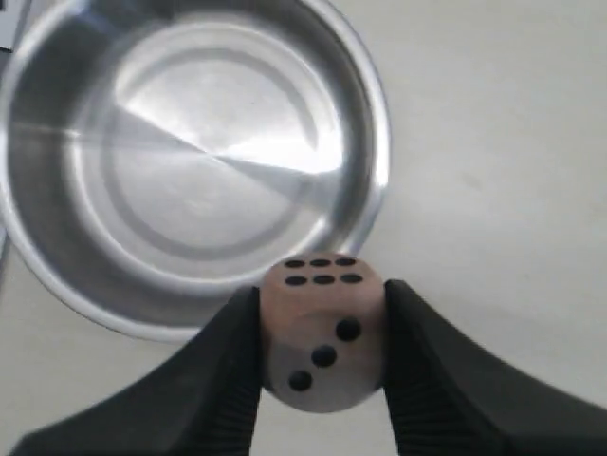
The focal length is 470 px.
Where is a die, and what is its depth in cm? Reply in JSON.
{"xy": [321, 299], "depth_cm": 9.9}
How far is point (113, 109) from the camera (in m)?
0.250
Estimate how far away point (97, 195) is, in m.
0.251
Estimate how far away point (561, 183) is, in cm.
25.5
